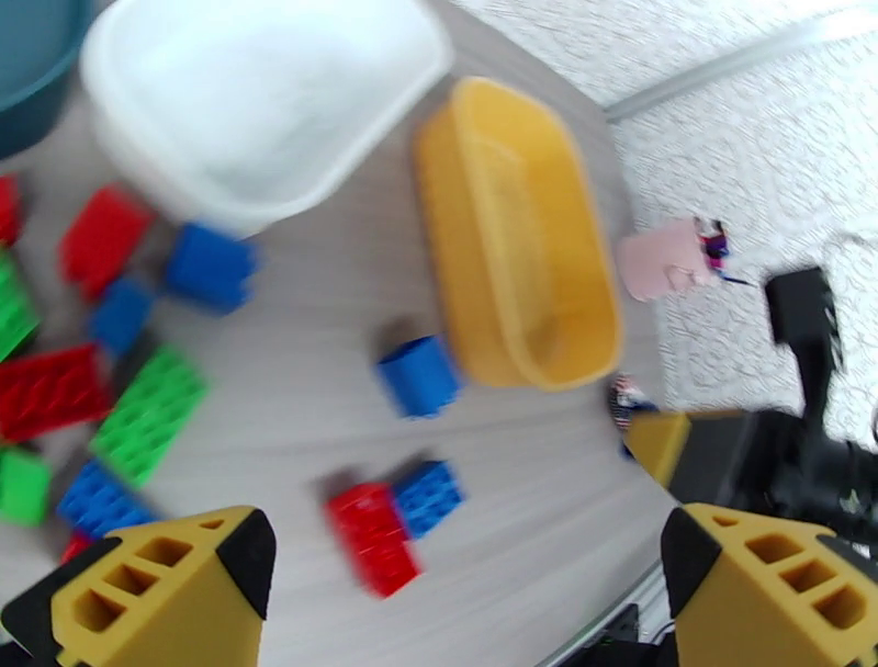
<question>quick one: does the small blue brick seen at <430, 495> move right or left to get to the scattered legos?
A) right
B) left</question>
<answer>B</answer>
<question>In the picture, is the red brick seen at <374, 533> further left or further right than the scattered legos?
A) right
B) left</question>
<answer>A</answer>
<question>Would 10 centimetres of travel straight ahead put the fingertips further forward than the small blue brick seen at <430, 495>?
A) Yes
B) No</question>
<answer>B</answer>
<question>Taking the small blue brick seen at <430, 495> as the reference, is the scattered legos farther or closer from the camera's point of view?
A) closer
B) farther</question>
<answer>A</answer>
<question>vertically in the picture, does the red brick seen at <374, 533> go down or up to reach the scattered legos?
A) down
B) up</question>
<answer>B</answer>
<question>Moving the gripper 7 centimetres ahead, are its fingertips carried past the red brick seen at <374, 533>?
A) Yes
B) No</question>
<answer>B</answer>
